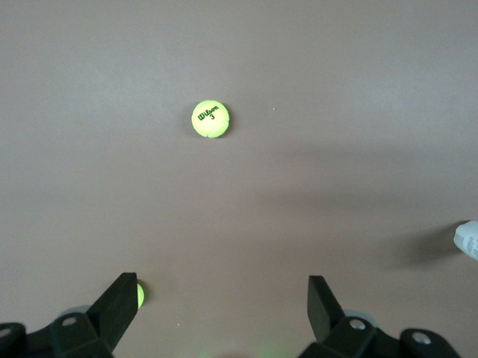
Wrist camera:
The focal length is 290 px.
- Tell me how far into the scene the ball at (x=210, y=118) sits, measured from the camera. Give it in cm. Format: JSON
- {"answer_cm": 51.1}
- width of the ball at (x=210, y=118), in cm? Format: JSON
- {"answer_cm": 6.7}
